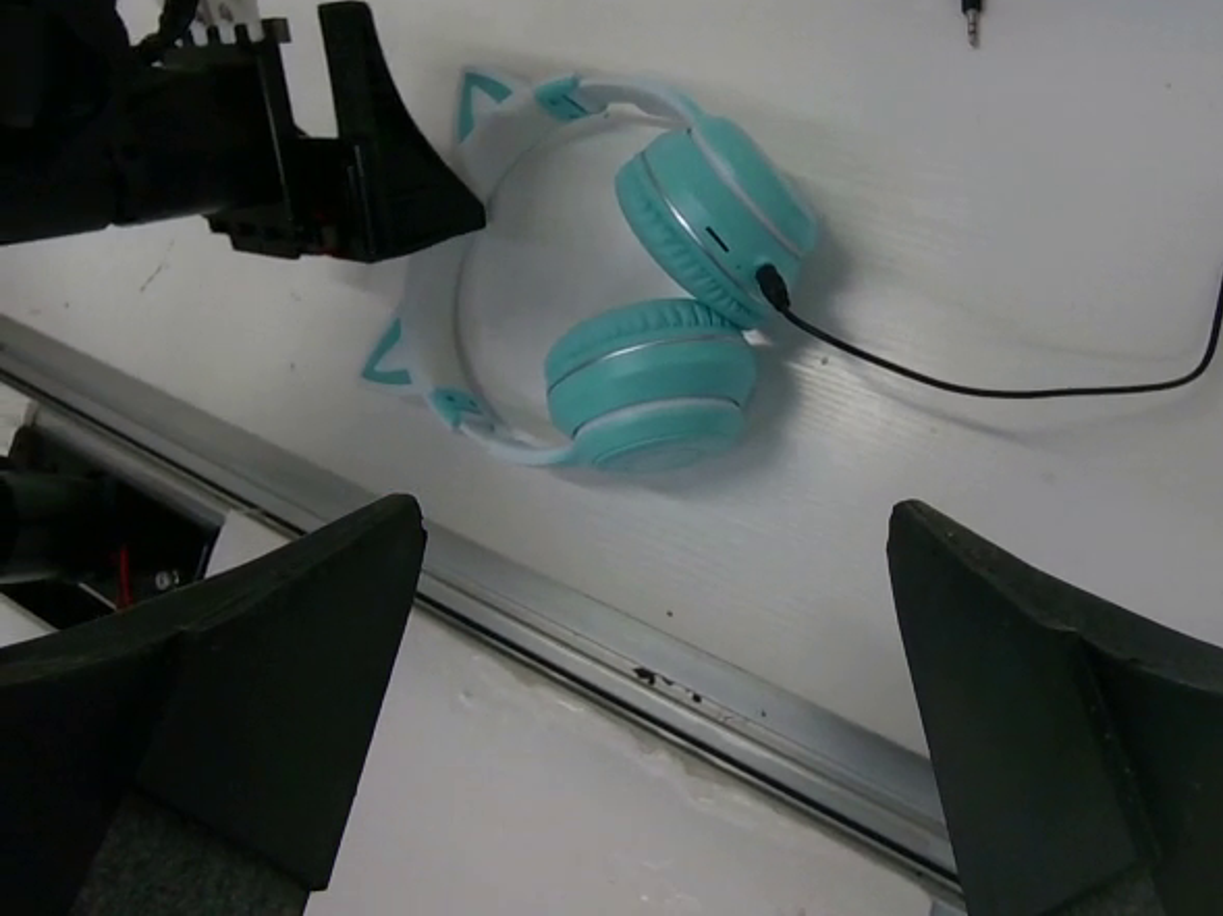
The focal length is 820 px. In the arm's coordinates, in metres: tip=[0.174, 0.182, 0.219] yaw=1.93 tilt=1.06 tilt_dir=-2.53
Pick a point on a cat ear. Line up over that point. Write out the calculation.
Cat ear: at (486, 86)
Going straight down, the gripper lands at: (871, 521)
Offset right in the picture ~ -0.172 m
Offset up in the picture ~ 0.210 m
Picture right, in the arm's axes = (cos(yaw), sin(yaw)) = (cos(1.93), sin(1.93)) = (-0.352, 0.936)
Picture up, in the arm's axes = (-sin(yaw), cos(yaw)) = (-0.936, -0.352)
Move = offset right * picture right + offset up * picture up = -0.172 * (-0.352, 0.936) + 0.210 * (-0.936, -0.352) = (-0.136, -0.235) m
New position = tip + move = (0.174, 0.182) + (-0.136, -0.235) = (0.038, -0.053) m
Distance to move = sqrt((-0.136)**2 + (-0.235)**2) = 0.272 m
Lined up before the move (within 0.02 m)? 0.272 >= 0.02, so no
